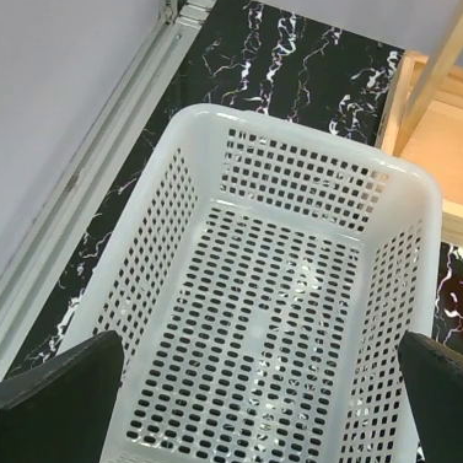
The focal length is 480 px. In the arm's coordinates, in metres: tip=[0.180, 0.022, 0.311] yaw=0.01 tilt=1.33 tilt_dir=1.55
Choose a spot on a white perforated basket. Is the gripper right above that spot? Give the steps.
White perforated basket: pixel (264, 275)
Going straight down, the gripper lands at: (222, 458)
Error right in the picture ≈ 0.034 m
Error up in the picture ≈ 0.181 m
Picture right, in the arm's axes = (cos(yaw), sin(yaw)) = (cos(0.01), sin(0.01)) = (1.000, 0.010)
Picture up, in the arm's axes = (-sin(yaw), cos(yaw)) = (-0.010, 1.000)
Move = error right × picture right + error up × picture up = 0.034 × (1.000, 0.010) + 0.181 × (-0.010, 1.000) = (0.032, 0.181) m
Goal = tip + move = (0.180, 0.022) + (0.032, 0.181) = (0.212, 0.203) m
Distance to move = √(0.032² + 0.181²) = 0.184 m
Lined up (within 0.02 m)? 0.184 ≥ 0.02, so no
